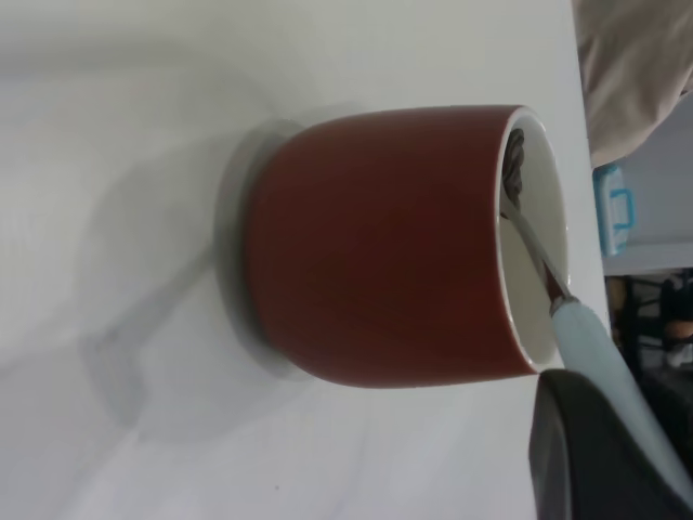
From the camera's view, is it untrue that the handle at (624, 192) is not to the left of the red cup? no
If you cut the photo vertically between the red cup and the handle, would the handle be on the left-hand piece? no
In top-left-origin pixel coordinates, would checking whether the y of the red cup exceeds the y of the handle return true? yes
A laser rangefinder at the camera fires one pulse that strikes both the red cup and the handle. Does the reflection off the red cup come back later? no
